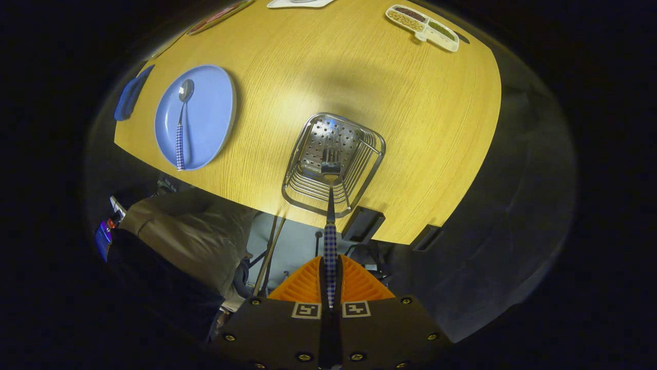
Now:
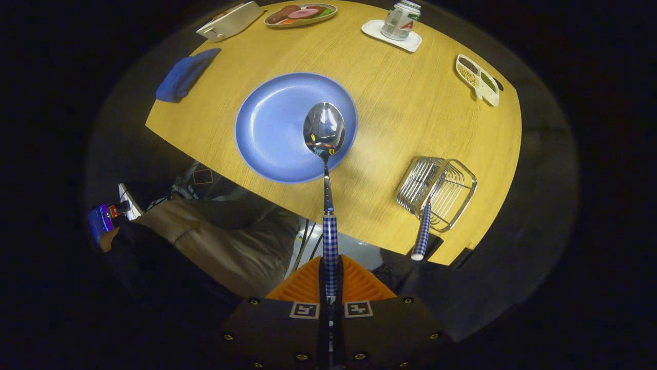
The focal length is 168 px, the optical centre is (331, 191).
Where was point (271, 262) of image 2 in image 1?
[214, 239]
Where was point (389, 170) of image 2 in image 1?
[285, 138]
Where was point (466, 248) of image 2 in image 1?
[429, 225]
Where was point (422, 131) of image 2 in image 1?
[324, 85]
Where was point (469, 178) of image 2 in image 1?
[416, 136]
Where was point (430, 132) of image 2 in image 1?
[337, 84]
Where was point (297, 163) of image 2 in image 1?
[200, 149]
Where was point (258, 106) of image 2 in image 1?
[171, 108]
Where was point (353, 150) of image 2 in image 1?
[245, 124]
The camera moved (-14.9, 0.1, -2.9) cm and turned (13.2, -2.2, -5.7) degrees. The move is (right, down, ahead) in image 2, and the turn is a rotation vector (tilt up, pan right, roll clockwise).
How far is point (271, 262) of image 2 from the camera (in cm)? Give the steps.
Match in image 1: (214, 239)
Lens distortion: too large to triangulate
Estimated depth ≈ 33.1 cm
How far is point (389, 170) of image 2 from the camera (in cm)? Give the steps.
Match in image 1: (285, 138)
Lens distortion: too large to triangulate
Estimated depth ≈ 27.4 cm
